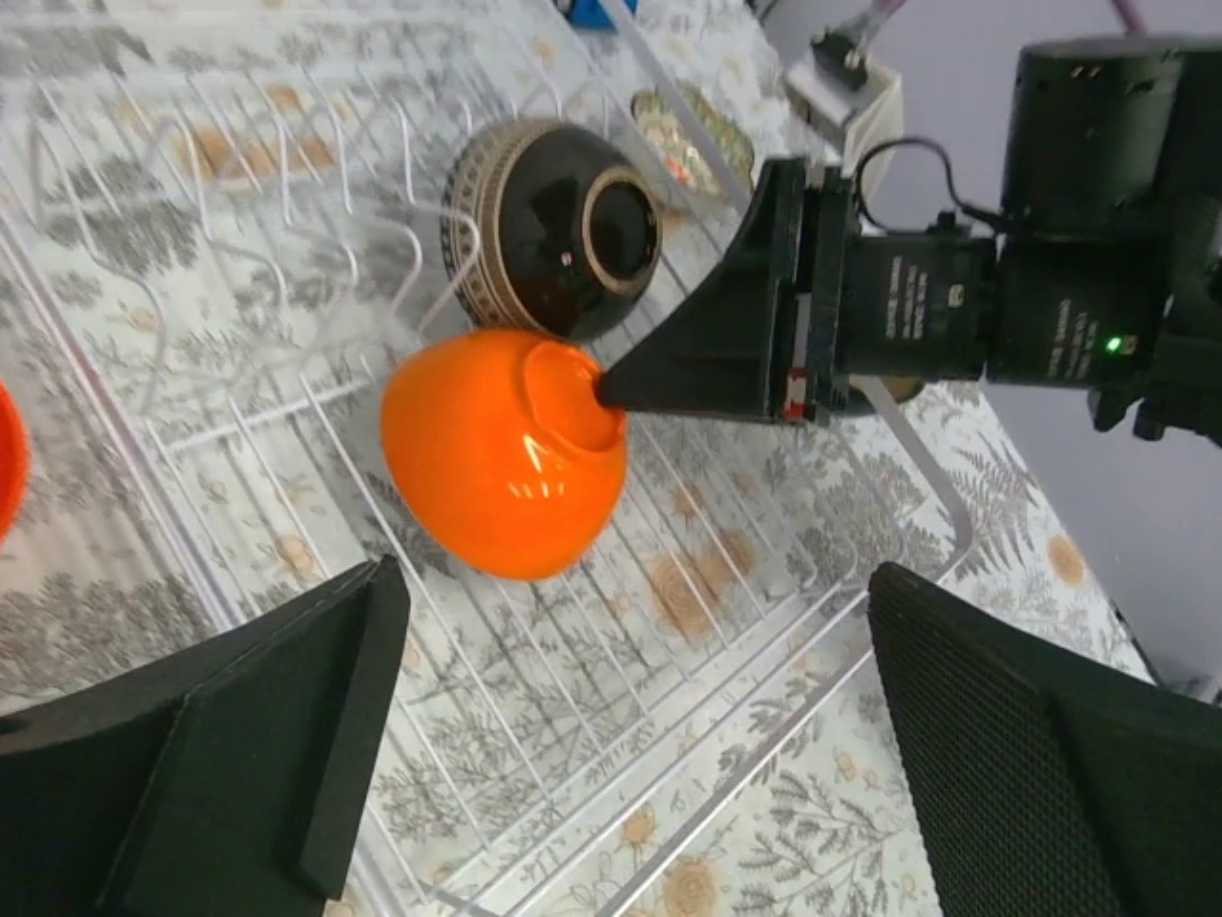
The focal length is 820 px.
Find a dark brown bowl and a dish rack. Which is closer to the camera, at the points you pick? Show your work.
Dark brown bowl: at (547, 186), depth ≈ 35.1 cm
Dish rack: at (249, 134), depth ≈ 41.1 cm
Depths: 35.1 < 41.1
Answer: dark brown bowl
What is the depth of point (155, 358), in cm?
34.2
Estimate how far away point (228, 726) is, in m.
0.087
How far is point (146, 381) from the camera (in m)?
0.336
